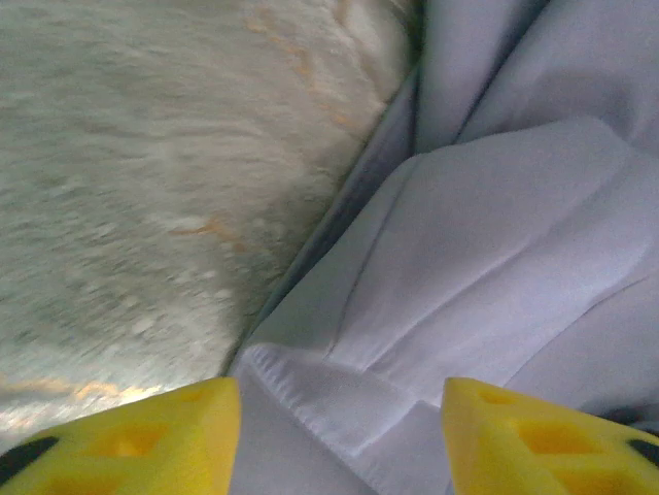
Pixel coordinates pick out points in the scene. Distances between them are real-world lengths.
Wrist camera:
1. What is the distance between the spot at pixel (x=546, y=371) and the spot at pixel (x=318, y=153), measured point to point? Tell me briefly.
I'd say 4.8 inches.
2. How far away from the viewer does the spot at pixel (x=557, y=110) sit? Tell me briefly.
Roughly 5.1 inches.
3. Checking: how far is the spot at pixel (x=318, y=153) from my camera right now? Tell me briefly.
Depth: 4.7 inches.
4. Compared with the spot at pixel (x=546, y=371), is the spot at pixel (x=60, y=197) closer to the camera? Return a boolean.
true
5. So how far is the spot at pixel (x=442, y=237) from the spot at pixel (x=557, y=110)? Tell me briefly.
I'd say 2.5 inches.
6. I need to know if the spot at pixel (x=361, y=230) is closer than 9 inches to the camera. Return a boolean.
true
